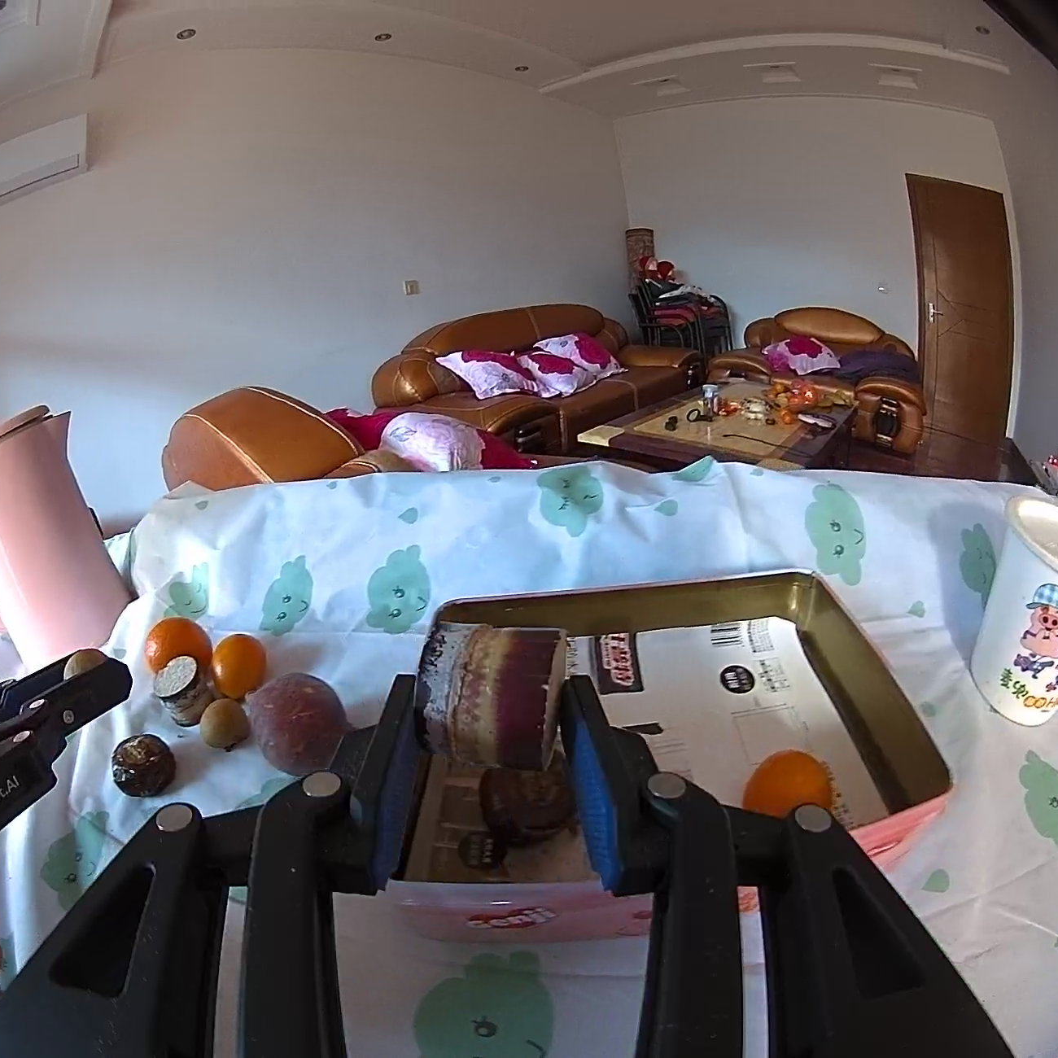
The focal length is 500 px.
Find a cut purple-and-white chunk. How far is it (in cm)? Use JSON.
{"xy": [493, 694], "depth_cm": 10.3}
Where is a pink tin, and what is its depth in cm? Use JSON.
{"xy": [882, 692], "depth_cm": 15.5}
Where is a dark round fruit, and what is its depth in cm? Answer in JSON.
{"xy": [524, 802], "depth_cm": 16.4}
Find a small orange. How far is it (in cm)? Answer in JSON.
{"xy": [786, 782], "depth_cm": 14.0}
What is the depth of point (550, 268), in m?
3.279
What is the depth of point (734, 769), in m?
0.181
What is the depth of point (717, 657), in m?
0.240
